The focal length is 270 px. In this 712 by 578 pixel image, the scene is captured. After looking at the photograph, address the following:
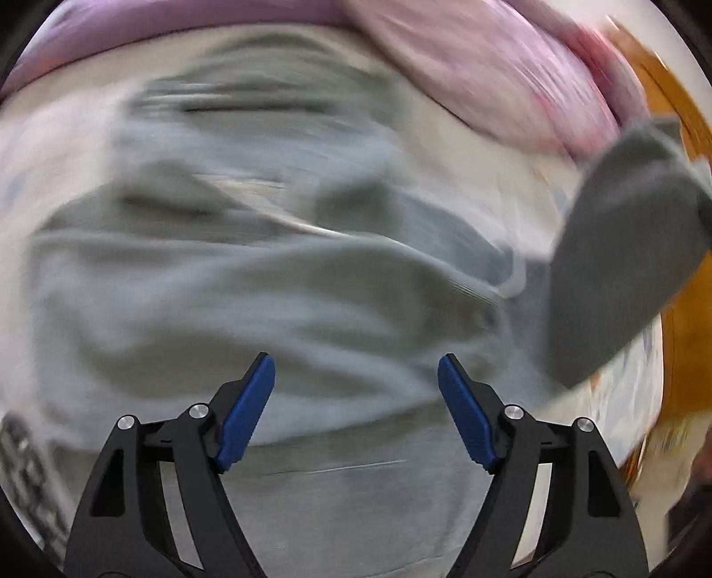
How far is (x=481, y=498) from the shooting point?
121mm

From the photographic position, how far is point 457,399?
3.39 inches

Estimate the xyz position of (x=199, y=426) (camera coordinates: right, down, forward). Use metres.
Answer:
(-0.044, 0.039, 0.060)

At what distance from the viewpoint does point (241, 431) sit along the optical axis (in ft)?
0.228

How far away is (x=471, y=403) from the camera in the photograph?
0.076 meters

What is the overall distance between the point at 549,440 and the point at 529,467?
0.018m

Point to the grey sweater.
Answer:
(232, 284)

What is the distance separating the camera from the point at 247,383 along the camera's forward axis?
0.276 feet

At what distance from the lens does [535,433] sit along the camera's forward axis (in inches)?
2.19

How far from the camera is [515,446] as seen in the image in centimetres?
5.3

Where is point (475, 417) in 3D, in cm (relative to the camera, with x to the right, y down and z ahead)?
(3.6, 4.0, 7.1)

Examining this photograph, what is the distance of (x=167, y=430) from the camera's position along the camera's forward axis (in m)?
0.060
